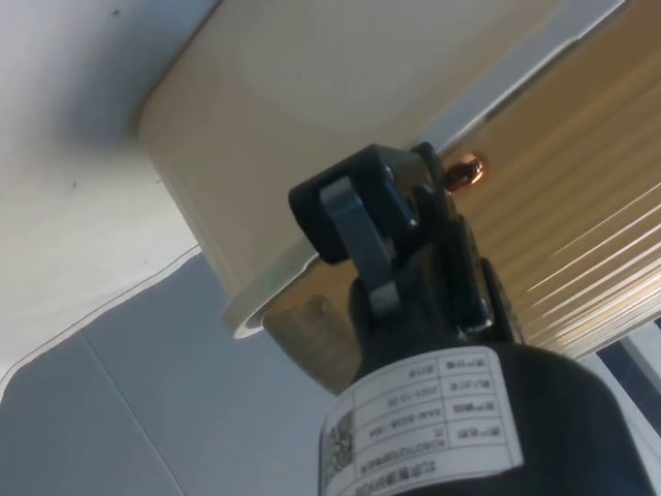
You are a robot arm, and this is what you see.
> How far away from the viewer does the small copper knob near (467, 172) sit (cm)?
The estimated depth of the small copper knob near (467, 172) from the camera is 26.0 cm.
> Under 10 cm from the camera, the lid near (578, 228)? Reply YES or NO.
NO
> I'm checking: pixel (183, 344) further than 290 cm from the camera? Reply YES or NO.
NO
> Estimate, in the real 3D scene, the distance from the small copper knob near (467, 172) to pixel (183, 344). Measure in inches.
The distance separating the small copper knob near (467, 172) and pixel (183, 344) is roughly 45.7 in.
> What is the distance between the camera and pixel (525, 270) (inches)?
From where the picture was taken, pixel (525, 270) is about 10.9 in away.
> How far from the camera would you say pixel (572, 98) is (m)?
The estimated depth of pixel (572, 98) from the camera is 0.241 m.
